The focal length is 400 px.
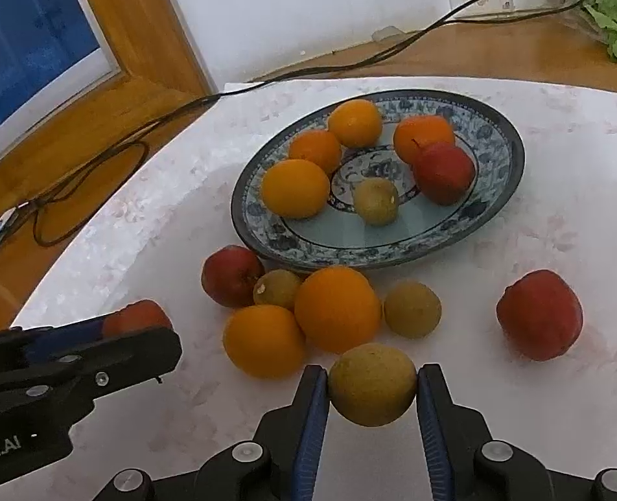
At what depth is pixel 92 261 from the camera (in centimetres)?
30.0

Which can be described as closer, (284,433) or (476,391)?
(284,433)

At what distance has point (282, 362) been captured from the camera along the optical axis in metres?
0.154

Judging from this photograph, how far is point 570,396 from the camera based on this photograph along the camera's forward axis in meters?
0.117

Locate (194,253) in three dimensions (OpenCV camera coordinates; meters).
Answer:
(-0.074, 0.001, 0.252)

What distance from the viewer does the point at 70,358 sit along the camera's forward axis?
11.2 cm

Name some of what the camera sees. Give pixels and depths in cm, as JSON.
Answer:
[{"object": "brown-green round fruit", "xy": [372, 385], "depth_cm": 10.6}]

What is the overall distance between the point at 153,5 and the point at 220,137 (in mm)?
223

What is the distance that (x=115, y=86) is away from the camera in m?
0.461

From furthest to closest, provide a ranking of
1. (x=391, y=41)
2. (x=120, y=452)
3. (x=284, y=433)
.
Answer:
1. (x=391, y=41)
2. (x=120, y=452)
3. (x=284, y=433)

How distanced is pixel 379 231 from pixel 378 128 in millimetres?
85

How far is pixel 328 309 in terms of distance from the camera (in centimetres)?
15.1

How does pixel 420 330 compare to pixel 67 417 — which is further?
pixel 420 330

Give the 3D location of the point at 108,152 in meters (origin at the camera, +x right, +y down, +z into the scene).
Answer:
(-0.281, -0.136, 0.496)

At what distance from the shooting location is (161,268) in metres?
0.255

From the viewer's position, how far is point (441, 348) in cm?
15.2

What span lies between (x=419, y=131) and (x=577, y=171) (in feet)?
0.317

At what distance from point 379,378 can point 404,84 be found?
0.306 meters
